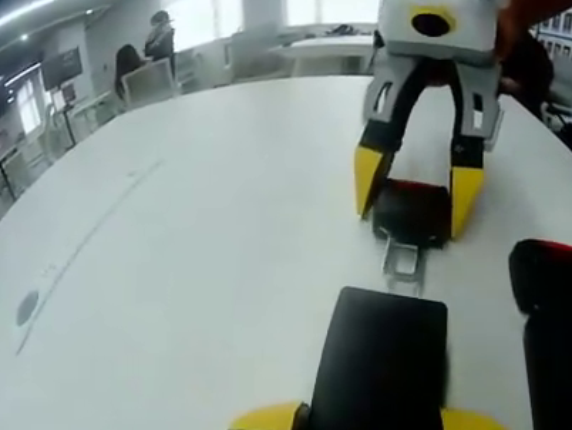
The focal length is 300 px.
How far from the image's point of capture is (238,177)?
308mm

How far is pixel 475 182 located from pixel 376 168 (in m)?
0.069

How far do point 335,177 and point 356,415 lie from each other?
0.222m

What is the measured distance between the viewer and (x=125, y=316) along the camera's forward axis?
0.606 ft

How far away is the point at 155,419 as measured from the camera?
124 millimetres

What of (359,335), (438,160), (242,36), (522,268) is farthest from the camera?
(242,36)

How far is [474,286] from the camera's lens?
0.153 m

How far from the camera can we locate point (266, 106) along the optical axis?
527 millimetres

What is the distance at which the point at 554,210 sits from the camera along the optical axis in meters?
0.199

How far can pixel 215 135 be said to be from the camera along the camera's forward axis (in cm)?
43.6

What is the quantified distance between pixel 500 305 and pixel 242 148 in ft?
1.059

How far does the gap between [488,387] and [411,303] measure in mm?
64

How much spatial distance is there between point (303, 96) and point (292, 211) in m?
0.391

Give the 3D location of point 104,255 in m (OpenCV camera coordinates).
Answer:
(-0.175, 0.029, 0.249)

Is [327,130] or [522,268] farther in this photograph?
[327,130]

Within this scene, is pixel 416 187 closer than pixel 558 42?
Yes

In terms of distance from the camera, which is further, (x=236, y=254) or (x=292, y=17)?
(x=292, y=17)

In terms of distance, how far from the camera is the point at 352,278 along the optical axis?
177mm

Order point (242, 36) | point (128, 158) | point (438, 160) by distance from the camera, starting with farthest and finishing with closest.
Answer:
point (242, 36)
point (128, 158)
point (438, 160)

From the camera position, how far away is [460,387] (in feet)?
0.354

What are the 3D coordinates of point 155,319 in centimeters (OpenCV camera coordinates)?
(-8.9, 6.3, 17.8)

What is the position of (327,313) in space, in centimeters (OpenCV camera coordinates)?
(2.2, 5.5, 16.0)

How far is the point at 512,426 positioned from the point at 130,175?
0.471 m
